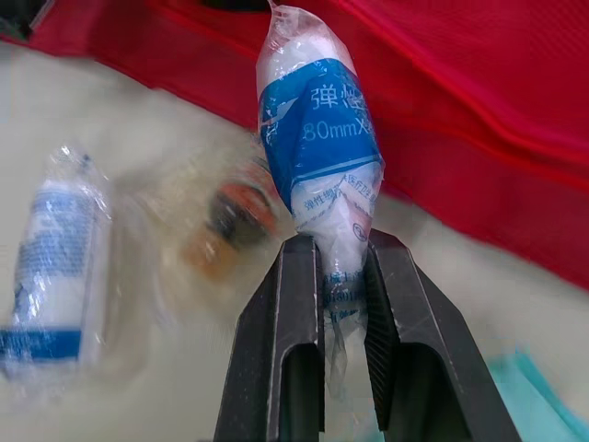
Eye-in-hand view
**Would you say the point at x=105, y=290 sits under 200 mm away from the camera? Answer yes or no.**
Yes

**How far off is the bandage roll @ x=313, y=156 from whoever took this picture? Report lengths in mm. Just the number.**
88

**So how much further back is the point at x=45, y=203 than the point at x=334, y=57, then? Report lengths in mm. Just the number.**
31

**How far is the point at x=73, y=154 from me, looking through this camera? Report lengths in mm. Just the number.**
136

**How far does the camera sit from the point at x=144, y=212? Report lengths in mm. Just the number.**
146

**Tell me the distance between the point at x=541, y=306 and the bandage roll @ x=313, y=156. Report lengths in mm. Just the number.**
105

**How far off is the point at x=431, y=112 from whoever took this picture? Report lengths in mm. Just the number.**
147

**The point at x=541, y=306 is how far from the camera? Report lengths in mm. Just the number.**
128

